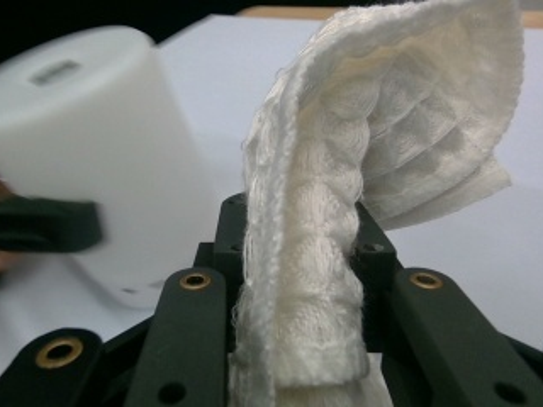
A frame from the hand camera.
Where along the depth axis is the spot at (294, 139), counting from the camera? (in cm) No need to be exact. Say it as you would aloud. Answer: seven centimetres
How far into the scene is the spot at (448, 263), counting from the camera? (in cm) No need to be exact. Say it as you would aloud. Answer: nineteen centimetres
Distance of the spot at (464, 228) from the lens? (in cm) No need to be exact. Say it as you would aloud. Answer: twenty centimetres
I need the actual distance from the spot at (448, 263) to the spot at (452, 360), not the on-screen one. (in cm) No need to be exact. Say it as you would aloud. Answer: fifteen centimetres
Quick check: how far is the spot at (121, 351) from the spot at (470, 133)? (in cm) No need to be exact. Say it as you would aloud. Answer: eleven centimetres
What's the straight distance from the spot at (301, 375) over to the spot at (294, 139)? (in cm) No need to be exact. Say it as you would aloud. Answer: four centimetres
